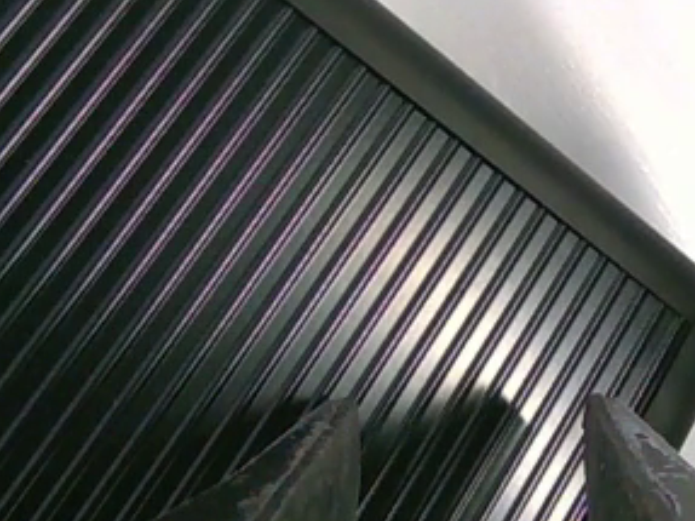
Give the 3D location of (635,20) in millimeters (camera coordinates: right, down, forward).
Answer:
(76, -63, 245)

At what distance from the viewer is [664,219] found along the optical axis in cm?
24.1

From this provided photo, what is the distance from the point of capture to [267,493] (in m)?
0.105

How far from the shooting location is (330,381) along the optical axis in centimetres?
17.9

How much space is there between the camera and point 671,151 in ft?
0.800

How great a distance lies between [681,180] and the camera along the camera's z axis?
0.800 ft

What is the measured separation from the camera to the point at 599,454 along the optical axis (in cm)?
13.1

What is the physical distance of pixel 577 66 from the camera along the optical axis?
0.238 metres

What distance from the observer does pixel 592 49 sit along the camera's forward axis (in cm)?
24.0

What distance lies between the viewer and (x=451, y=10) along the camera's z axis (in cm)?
23.0
